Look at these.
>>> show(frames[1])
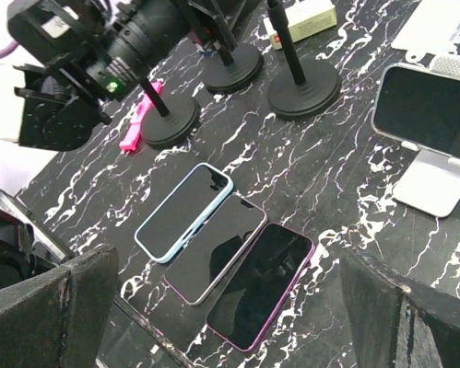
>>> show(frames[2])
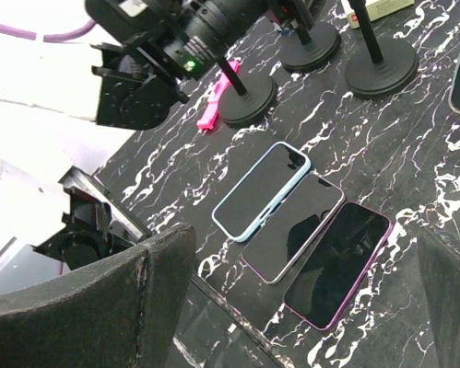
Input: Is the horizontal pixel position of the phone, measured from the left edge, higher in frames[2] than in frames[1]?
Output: Yes
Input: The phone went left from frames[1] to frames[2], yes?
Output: No
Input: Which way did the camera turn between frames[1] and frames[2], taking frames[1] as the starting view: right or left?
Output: Left
